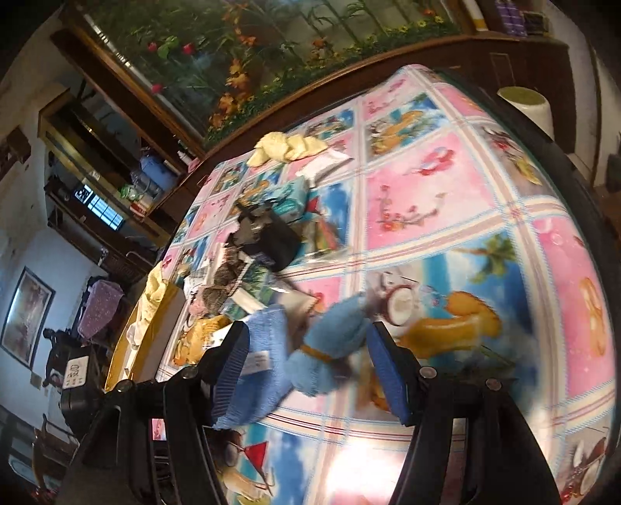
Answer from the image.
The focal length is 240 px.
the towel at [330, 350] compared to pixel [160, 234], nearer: The towel at [330, 350].
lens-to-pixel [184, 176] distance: 1.499 meters.
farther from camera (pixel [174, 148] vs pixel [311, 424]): Pixel [174, 148].
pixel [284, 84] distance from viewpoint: 1.035 meters.
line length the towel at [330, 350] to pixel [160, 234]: 2.501 meters.
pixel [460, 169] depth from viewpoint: 0.181 meters.
